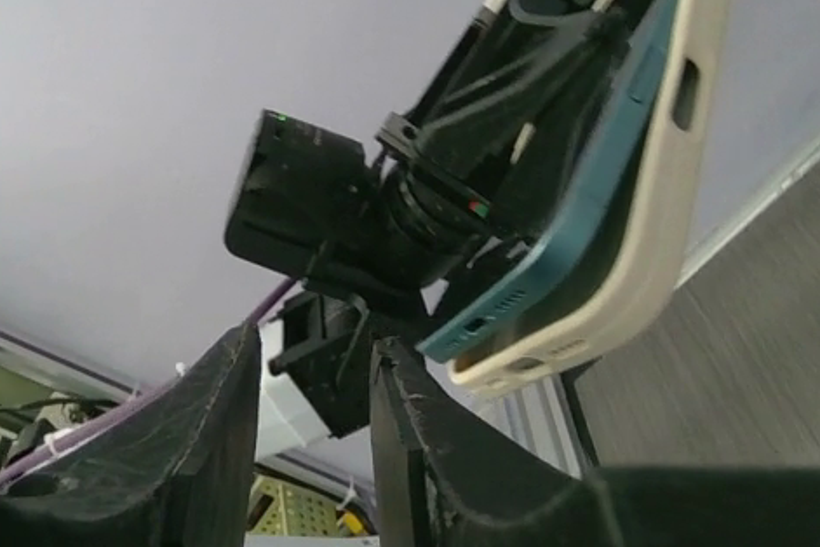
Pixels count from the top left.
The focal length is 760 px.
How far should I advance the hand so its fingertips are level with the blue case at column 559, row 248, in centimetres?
1.4 centimetres in the pointing direction.

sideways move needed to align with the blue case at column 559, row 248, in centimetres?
Best guess: 4.9 centimetres to the right.

